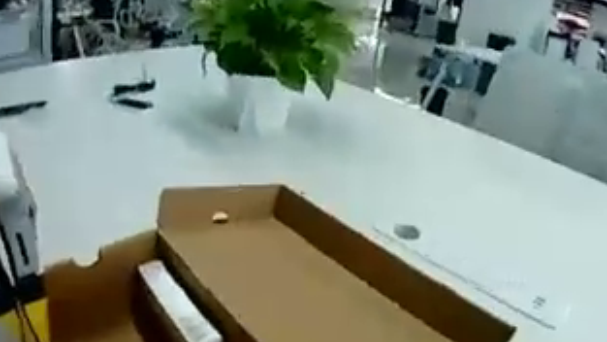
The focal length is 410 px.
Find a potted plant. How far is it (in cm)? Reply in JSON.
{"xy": [278, 41], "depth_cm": 75.6}
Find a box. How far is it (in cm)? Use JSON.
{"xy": [377, 339], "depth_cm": 30.6}
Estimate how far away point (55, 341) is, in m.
0.279
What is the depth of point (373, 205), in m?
0.650
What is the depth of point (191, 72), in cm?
130.7
